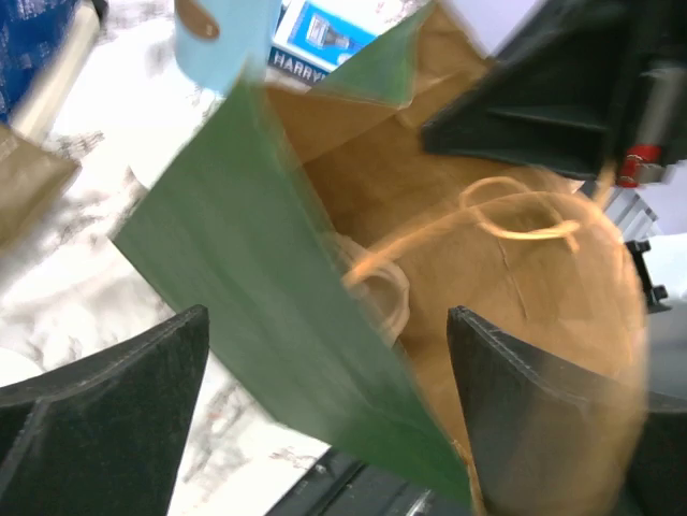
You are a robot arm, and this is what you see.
1. Pick the nearer of point 494,333 and point 545,22.
Between point 494,333 and point 545,22, the lens is nearest to point 494,333.
2. From where this photo was taken, how far away is point 159,490? (in mm)
Seen from the camera, point 159,490 lies at a depth of 108 millimetres.
3. Checking: how far is point 545,22 from point 159,490? (in mm)
Between point 545,22 and point 159,490, the distance is 195 millimetres.
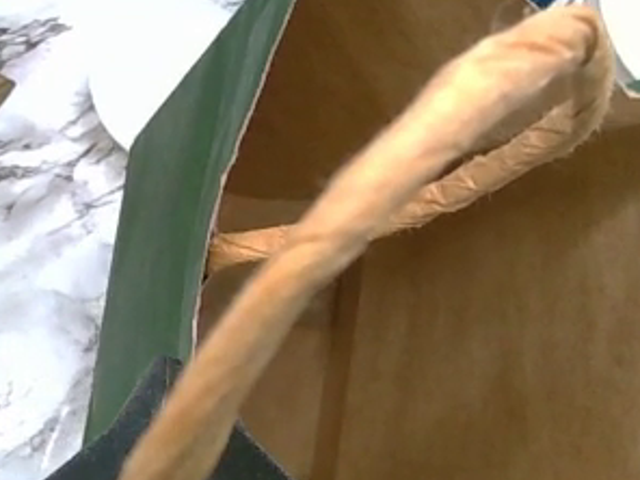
4. Pick the nearer of point 366,414 and point 638,148.
Between point 366,414 and point 638,148, the lens is nearest to point 638,148.
5. From where this photo was taken, how far away is point 156,7? (in mm)
Seen from the camera, point 156,7 lies at a depth of 492 millimetres.
6. Checking: how far is point 489,452 from point 578,288? (in mm)
Between point 489,452 and point 578,288, the distance is 55 millimetres.
